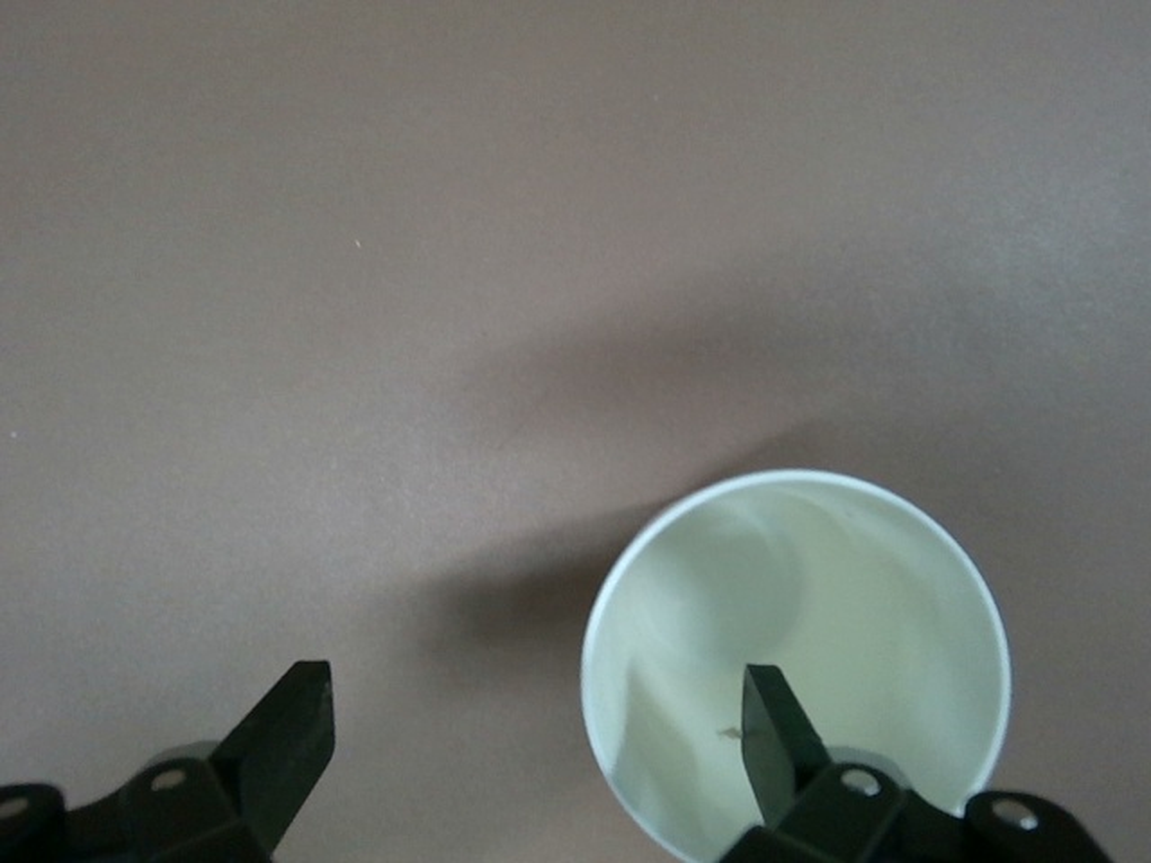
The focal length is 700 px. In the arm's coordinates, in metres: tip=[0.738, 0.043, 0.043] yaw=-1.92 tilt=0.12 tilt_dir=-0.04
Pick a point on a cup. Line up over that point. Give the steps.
Cup: at (810, 574)
Where the gripper would land: (552, 650)
Gap right in the picture ≈ 0.077 m
Gap up in the picture ≈ 0.022 m
Picture right, in the arm's axes = (cos(yaw), sin(yaw)) = (cos(-1.92), sin(-1.92)) = (-0.342, -0.940)
Picture up, in the arm's axes = (-sin(yaw), cos(yaw)) = (0.940, -0.342)
Move = gap right × picture right + gap up × picture up = 0.077 × (-0.342, -0.940) + 0.022 × (0.940, -0.342) = (-0.006, -0.080) m
New position = tip + move = (0.738, 0.043) + (-0.006, -0.080) = (0.732, -0.037) m
Length of the move = √((-0.006)² + (-0.080)²) = 0.080 m
Lined up to begin with (within 0.02 m)? 0.080 ≥ 0.02, so no
